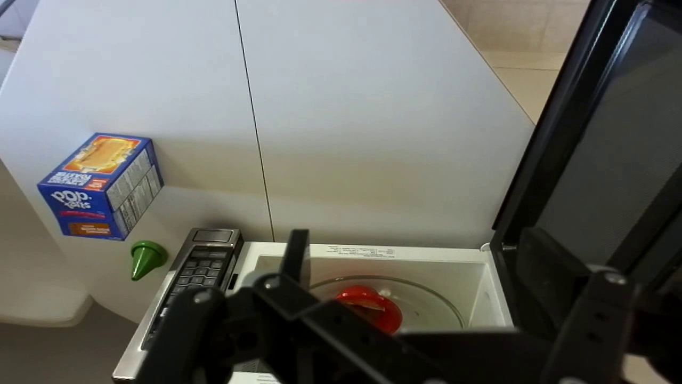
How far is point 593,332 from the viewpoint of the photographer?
3.40 inches

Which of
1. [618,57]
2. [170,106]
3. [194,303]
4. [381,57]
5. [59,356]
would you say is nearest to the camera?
[194,303]

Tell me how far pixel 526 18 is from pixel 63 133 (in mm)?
1194

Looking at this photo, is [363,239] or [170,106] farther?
[363,239]

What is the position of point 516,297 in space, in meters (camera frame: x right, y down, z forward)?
(0.254, 0.151, 0.577)

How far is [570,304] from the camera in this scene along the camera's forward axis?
12.7cm

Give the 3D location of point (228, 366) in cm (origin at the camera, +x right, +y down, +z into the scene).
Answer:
(-3.3, 5.0, 11.3)

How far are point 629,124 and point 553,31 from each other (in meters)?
0.928

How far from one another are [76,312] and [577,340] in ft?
3.637

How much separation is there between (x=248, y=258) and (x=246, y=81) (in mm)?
306

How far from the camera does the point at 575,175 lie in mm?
504

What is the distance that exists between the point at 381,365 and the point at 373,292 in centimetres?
63.7

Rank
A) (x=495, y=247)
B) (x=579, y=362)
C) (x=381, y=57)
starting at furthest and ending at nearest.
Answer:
(x=495, y=247)
(x=381, y=57)
(x=579, y=362)

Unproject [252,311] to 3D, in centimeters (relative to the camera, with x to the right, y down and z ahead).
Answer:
(-2.6, 3.3, 11.2)

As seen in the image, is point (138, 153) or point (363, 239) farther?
point (363, 239)

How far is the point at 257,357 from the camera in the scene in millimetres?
116

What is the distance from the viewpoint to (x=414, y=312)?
74.7cm

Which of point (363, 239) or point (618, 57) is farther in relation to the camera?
point (363, 239)

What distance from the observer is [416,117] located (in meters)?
0.582

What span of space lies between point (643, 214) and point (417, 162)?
1.061ft

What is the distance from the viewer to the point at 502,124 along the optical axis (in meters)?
0.578

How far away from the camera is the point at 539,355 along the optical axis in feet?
0.288

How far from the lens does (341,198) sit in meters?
0.693
